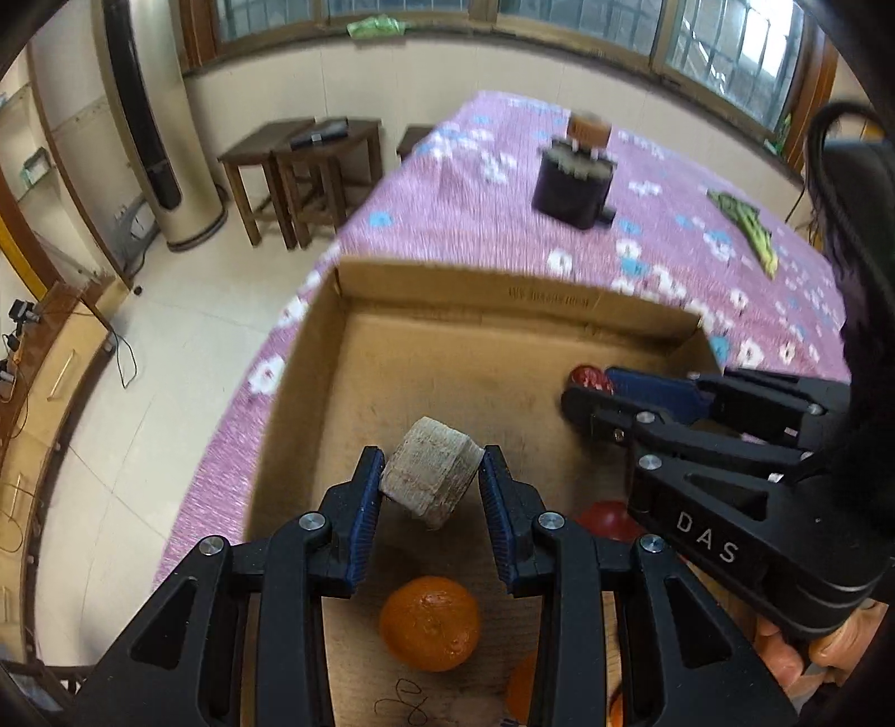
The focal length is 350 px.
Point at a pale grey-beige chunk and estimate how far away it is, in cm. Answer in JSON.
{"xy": [430, 480], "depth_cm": 9.9}
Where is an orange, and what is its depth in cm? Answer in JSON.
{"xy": [429, 621], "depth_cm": 8.3}
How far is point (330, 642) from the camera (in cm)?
9.5
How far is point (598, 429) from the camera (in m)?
0.12
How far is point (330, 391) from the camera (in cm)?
15.0
